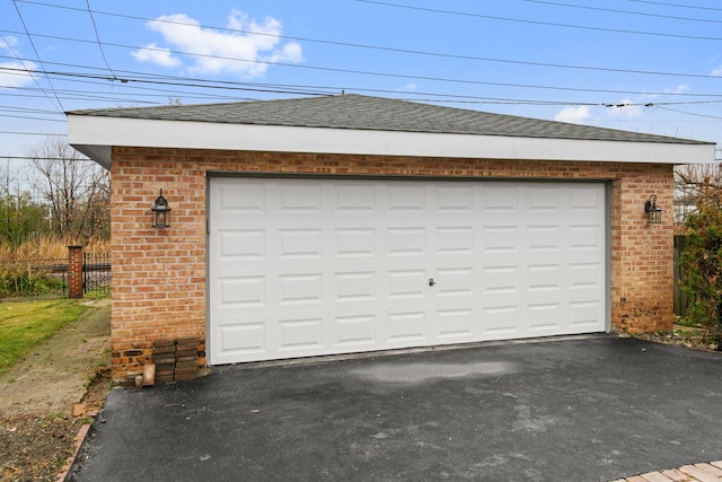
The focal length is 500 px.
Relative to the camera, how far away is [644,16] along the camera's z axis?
20000mm

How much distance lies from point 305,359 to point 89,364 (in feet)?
8.80

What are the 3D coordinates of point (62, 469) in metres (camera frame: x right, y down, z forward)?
(-1.96, 1.49, 3.28)

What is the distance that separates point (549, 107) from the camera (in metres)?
20.5

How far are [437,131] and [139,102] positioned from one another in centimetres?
1567

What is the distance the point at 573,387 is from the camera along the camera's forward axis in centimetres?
491

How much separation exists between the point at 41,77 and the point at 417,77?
14324 millimetres

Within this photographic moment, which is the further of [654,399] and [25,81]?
[25,81]

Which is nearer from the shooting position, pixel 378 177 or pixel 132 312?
pixel 132 312

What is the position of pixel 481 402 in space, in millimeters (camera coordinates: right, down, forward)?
(1085, 1457, 4516)

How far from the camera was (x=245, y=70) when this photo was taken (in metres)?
22.0

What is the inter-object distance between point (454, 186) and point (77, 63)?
1333 centimetres

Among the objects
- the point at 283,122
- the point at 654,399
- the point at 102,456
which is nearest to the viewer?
the point at 102,456

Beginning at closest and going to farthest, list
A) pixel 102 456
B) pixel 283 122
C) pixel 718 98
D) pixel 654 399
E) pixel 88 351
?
pixel 102 456 < pixel 654 399 < pixel 283 122 < pixel 88 351 < pixel 718 98

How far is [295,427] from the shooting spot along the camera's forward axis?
399 centimetres

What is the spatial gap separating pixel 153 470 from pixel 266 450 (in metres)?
0.74

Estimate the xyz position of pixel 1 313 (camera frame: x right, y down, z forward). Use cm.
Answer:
(-757, 152, 1053)

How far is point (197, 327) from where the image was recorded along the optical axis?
553 cm

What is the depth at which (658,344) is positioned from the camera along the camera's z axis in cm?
663

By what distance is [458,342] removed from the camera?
6621 millimetres

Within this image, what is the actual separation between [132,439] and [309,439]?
136 cm

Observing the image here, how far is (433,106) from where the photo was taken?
913cm

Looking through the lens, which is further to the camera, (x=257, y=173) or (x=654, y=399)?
(x=257, y=173)
